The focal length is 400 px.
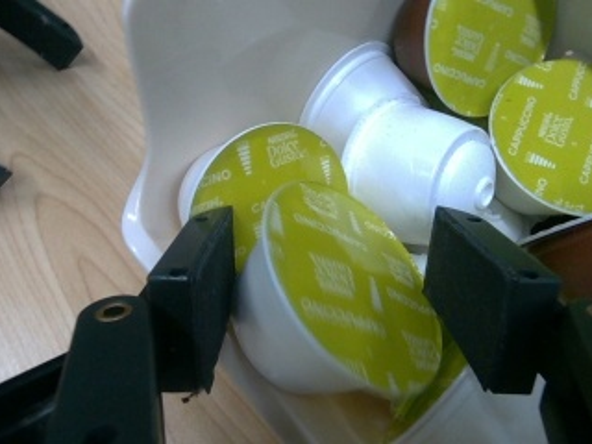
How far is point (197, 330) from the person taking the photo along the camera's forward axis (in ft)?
0.223

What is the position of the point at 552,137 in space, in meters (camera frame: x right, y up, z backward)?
(0.078, 0.026, -0.123)

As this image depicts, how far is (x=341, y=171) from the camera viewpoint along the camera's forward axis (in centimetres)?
12.2

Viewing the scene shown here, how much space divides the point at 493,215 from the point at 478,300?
63 millimetres

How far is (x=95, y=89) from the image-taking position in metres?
0.217

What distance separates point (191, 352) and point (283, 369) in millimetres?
22

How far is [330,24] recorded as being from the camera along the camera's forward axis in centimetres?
12.3

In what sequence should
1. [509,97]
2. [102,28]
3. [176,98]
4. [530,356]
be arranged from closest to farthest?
[530,356] → [176,98] → [509,97] → [102,28]

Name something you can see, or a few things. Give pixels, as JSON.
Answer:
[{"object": "green-lid pod", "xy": [335, 293]}]

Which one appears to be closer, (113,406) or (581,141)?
(113,406)

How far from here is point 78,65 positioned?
0.225 metres

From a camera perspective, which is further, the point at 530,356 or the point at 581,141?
the point at 581,141

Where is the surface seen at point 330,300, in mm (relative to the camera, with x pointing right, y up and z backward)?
(7, -15, -78)

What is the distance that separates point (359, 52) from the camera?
0.459ft

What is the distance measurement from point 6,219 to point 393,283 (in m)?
0.169

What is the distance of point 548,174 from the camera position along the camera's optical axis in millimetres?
120

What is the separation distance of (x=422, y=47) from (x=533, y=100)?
40 millimetres

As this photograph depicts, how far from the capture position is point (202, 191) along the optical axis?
0.316 ft
